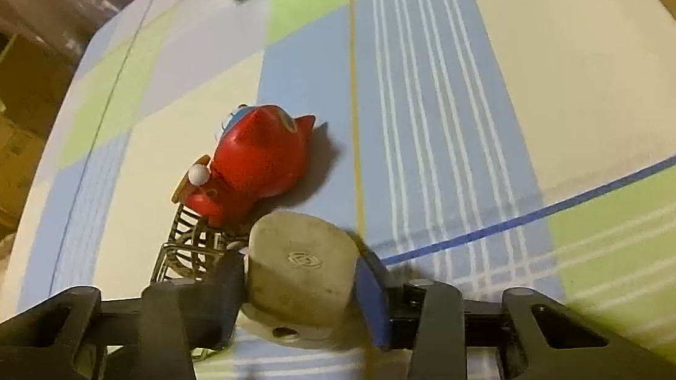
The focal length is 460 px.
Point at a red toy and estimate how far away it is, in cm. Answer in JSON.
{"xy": [262, 150], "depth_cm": 20.2}
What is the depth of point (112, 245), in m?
0.313
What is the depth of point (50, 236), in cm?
39.2
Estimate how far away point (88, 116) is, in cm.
47.8
